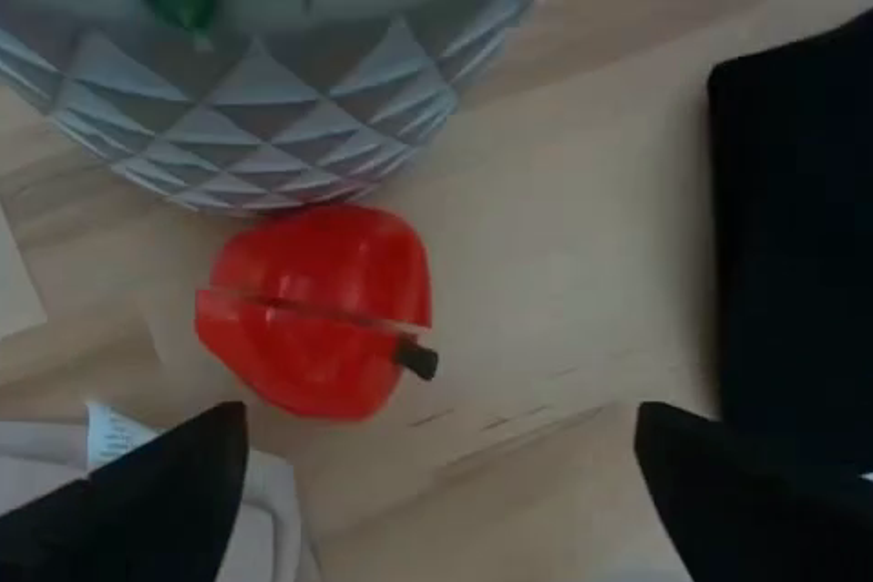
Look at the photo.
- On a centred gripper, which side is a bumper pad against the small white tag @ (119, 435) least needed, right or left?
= right
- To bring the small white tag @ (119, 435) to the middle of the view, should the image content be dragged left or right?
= right
